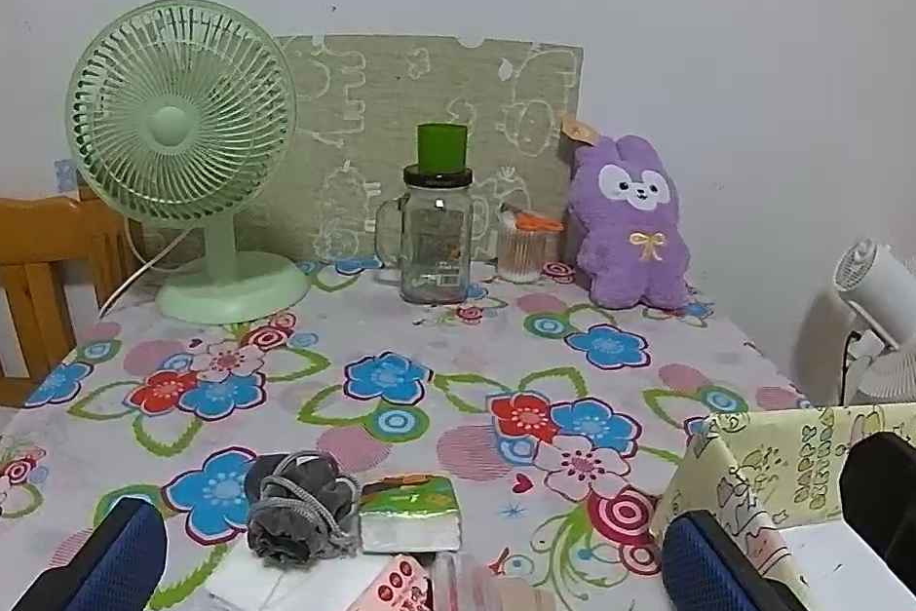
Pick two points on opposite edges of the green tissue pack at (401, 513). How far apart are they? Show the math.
Actual size ≈ 5.0 cm
Edge pixels: (362, 516), (459, 511)
Size in pixels = sqrt((459 - 362)^2 + (516 - 511)^2) = 97 px
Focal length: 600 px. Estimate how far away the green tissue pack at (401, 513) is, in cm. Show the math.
Depth = focal length * actual size / size in pixels = 600 * 5.0 / 97 = 30.9 cm
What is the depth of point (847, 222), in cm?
76.1
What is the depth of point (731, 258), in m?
0.79
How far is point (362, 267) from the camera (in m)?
0.74
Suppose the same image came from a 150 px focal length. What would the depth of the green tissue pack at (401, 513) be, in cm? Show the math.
Depth = focal length * actual size / size in pixels = 150 * 5.0 / 97 = 7.7 cm
